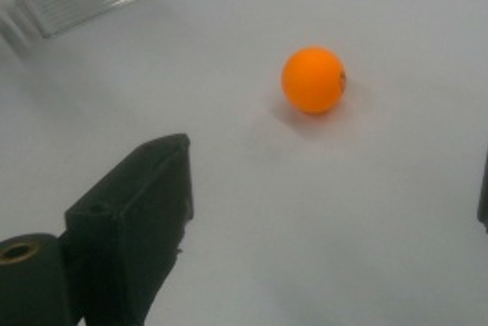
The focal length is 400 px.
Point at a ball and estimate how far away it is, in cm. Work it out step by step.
Location: (315, 79)
Edge pixels: (312, 46), (312, 116)
Span in the image = 116 - 46 = 70 px
True span ≈ 4.2 cm
Distance = focal length * true span / span in the image = 400 * 4.2 / 70 = 24.0 cm
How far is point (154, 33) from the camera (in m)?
0.332
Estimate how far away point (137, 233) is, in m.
0.062
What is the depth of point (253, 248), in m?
0.199
